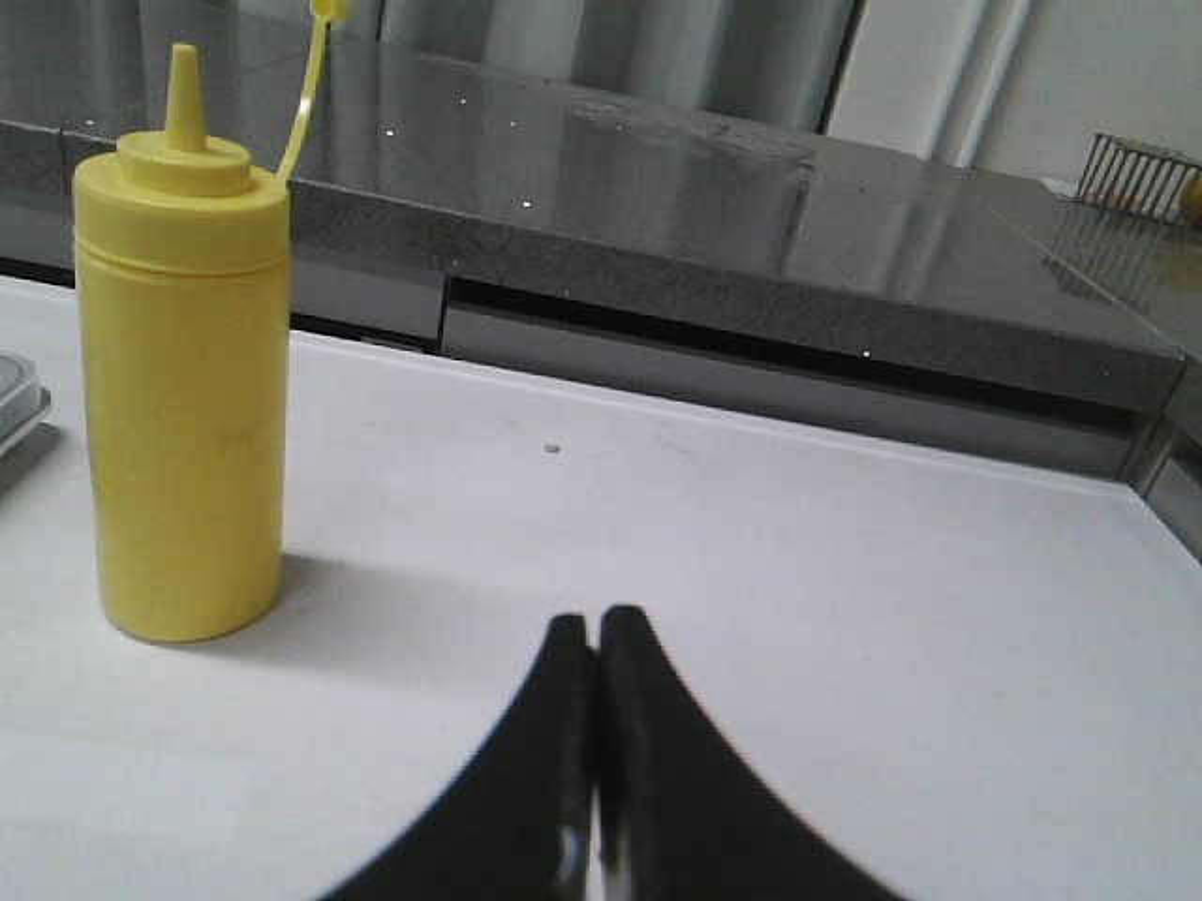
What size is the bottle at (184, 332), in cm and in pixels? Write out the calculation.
Real size ~ 19.7 cm
Opposite edges: (177, 45), (193, 638)
Apparent size = sqrt((193 - 177)**2 + (638 - 45)**2) = 593 px
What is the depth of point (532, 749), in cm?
8.1
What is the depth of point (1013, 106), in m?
1.074
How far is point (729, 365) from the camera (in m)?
0.594
